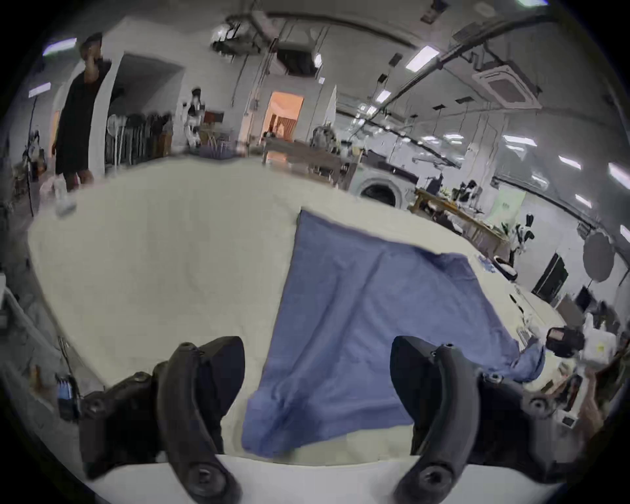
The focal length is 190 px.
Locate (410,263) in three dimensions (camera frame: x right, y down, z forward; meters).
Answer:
(0.245, 0.027, 0.442)

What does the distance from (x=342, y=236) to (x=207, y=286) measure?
0.29 metres

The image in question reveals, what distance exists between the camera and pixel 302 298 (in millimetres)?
256

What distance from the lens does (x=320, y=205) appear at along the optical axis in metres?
0.61

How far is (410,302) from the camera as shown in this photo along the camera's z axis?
1.045 feet

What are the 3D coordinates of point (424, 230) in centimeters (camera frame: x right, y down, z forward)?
(54.6, -11.3, 83.0)

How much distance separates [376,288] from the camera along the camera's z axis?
12.57 inches

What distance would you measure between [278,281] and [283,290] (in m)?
0.02

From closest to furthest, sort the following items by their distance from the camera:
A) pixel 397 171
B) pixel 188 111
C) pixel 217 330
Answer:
pixel 217 330
pixel 397 171
pixel 188 111

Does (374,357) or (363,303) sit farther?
(363,303)

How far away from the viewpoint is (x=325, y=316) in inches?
9.53

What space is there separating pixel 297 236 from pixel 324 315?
7.13 inches

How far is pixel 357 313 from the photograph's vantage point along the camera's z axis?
0.26 meters

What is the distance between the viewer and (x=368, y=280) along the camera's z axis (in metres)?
0.33

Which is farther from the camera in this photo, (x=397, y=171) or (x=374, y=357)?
(x=397, y=171)

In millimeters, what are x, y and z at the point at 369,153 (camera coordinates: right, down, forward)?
(469, -860, 1423)

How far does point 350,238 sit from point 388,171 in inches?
54.57

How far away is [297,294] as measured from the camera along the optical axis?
261 mm

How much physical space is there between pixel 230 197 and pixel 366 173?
54.21 inches

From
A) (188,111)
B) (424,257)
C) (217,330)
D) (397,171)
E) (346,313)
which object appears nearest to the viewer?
(217,330)

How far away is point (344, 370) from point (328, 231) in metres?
0.29

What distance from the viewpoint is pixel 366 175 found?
1.52m
